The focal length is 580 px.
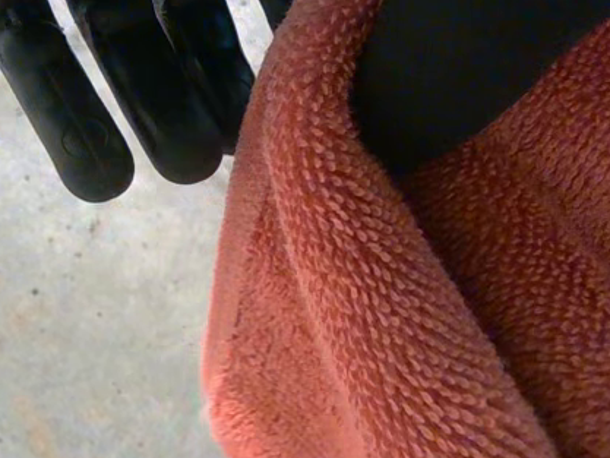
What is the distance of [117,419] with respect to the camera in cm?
63.4

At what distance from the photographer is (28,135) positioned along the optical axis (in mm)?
740

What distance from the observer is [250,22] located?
83.2 cm

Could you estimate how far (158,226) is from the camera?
718 mm

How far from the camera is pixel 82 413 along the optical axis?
633mm

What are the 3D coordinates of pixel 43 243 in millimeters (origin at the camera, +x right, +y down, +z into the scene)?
(-328, 19, 695)

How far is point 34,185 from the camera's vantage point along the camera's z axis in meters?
0.717

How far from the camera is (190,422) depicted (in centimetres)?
64.2

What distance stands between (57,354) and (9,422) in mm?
85

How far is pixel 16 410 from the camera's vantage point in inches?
24.63

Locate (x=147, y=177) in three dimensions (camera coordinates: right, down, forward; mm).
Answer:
(-209, -68, 742)

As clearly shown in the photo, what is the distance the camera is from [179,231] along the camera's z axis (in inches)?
28.30

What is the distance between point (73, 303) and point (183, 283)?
133 mm

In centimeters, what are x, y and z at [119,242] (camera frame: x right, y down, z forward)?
(-23.3, 1.6, 70.6)
